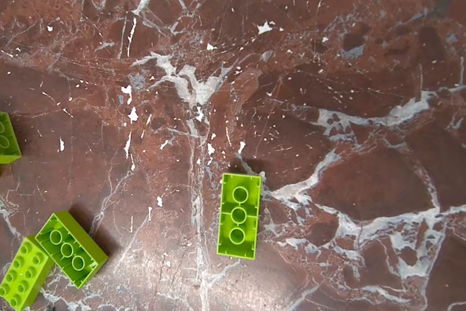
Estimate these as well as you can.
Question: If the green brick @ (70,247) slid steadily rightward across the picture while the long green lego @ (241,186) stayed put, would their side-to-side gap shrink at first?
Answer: yes

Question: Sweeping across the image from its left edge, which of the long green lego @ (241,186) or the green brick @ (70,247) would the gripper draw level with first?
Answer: the green brick

